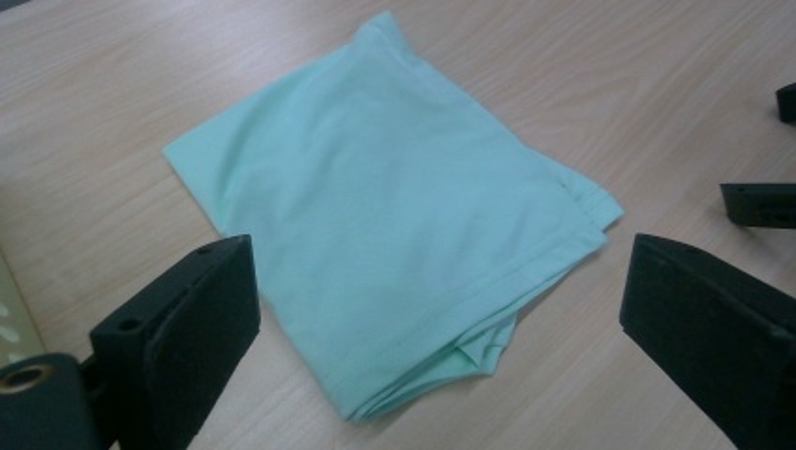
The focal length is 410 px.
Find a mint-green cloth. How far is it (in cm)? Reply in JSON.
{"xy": [419, 224], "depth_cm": 20.6}
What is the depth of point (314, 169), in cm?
23.5
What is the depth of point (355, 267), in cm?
18.9
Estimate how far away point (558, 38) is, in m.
0.298
